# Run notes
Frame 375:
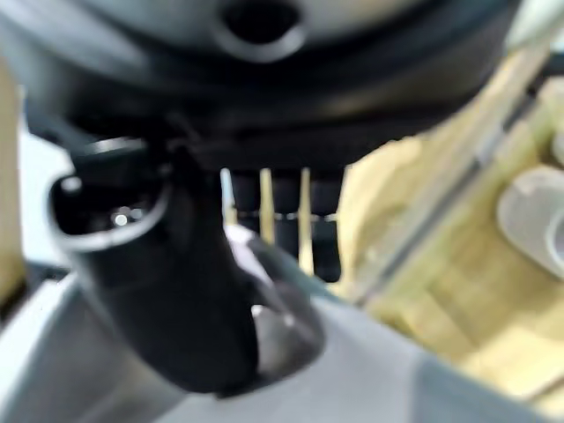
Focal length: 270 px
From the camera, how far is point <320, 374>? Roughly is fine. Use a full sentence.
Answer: The z-distance from the camera to point <320, 374> is 7cm.
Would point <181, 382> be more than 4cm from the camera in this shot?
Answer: Yes
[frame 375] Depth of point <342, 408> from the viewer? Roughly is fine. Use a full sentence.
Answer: Point <342, 408> lies at roughly 7cm from the camera.
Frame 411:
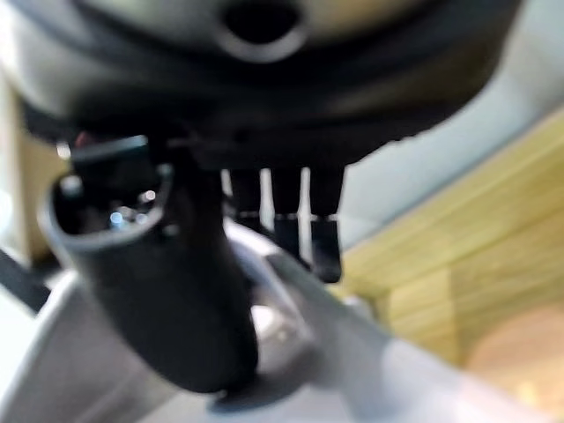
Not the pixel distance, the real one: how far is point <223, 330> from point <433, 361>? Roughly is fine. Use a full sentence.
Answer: From point <223, 330> to point <433, 361> it is 5cm.
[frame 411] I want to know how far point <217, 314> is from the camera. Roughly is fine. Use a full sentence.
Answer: The scene depth at point <217, 314> is 7cm.
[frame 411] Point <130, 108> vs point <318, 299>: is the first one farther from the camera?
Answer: No
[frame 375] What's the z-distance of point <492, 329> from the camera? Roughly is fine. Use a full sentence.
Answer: The distance from the camera to point <492, 329> is 42cm.
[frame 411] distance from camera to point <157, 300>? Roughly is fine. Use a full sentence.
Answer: The range from the camera to point <157, 300> is 6cm.
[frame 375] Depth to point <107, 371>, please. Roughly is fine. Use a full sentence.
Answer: The camera sees point <107, 371> at a depth of 9cm.
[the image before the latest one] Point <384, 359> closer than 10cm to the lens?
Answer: Yes
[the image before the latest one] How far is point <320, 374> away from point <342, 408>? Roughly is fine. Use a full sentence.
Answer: The direct distance between point <320, 374> and point <342, 408> works out to 1cm.
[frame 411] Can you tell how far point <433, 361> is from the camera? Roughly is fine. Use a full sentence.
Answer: The distance from the camera to point <433, 361> is 7cm.
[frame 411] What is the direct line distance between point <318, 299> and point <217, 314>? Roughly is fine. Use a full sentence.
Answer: The Euclidean distance from point <318, 299> to point <217, 314> measures 3cm.
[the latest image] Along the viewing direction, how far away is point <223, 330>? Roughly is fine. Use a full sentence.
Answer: Point <223, 330> sits 7cm from the camera.
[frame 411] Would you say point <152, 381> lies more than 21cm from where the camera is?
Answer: No
